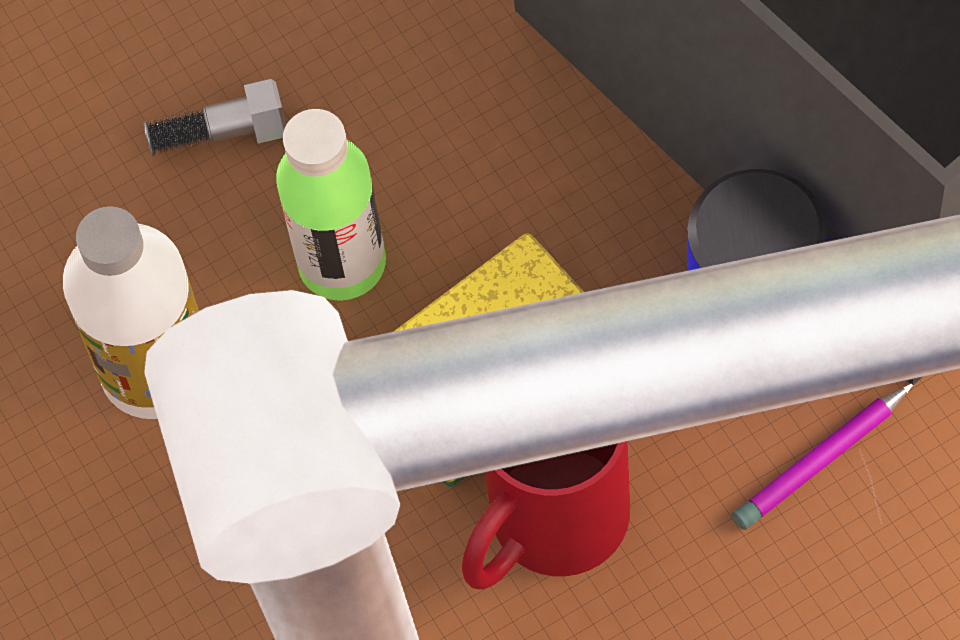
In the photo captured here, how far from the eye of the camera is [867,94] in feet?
5.489

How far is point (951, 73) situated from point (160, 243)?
0.436m

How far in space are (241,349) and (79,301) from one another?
649 millimetres

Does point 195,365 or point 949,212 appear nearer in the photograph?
point 195,365

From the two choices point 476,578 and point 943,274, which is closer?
point 943,274

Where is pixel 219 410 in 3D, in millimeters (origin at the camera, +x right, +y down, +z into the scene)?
(-72, 25, 884)

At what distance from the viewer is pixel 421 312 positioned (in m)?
1.597

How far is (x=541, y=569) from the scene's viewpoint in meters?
1.569

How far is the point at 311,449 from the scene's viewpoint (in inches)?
34.53

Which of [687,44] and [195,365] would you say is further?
[687,44]

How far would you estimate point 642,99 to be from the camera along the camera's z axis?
64.69 inches

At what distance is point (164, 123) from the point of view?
1670 mm

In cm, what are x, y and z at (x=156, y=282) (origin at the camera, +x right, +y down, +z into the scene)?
(-15.4, -1.8, 152.0)

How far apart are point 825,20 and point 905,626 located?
13.35 inches

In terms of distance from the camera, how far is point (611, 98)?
168.0 centimetres

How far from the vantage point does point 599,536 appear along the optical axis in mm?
1541

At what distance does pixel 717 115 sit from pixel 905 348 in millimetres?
651

